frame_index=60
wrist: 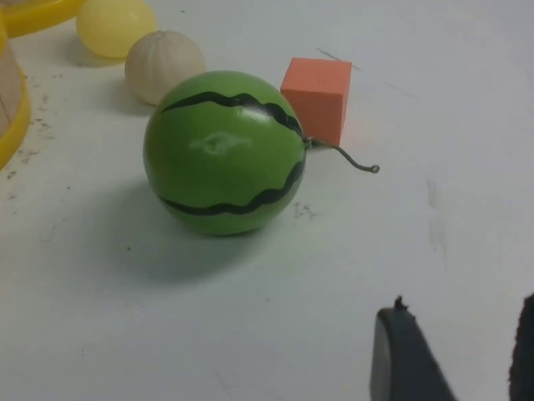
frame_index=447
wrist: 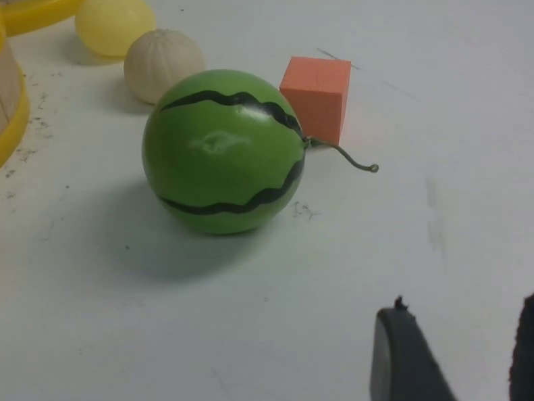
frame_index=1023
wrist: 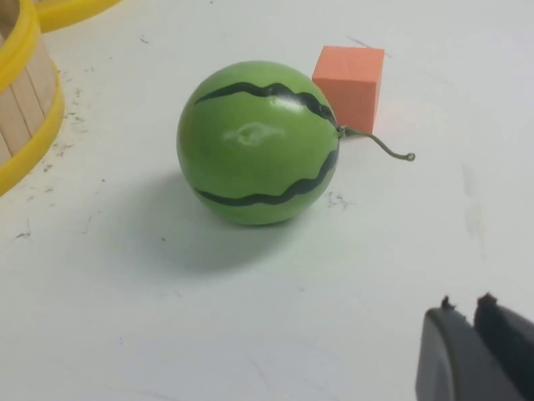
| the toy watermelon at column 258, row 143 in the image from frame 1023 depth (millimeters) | 250 |
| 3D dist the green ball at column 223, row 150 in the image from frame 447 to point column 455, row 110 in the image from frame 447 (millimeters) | 174 |
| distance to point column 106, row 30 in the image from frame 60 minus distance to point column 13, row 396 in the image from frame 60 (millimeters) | 162 |
